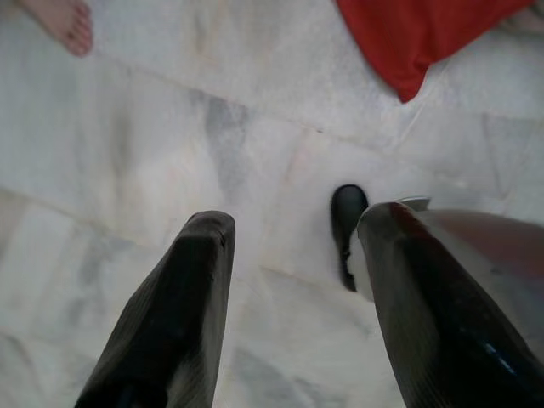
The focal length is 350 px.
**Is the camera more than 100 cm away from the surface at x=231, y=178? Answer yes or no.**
no

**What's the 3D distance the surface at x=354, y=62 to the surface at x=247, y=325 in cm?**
I'd say 52.6 cm.

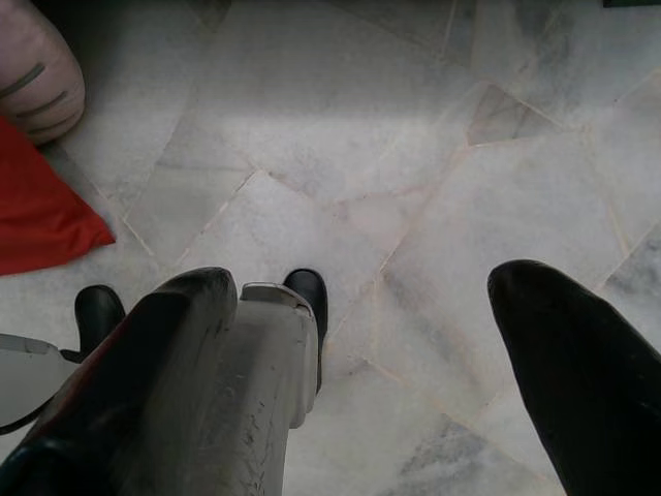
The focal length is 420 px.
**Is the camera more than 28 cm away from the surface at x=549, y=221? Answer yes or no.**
yes

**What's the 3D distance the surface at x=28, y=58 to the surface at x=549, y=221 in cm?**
I'd say 71.8 cm.

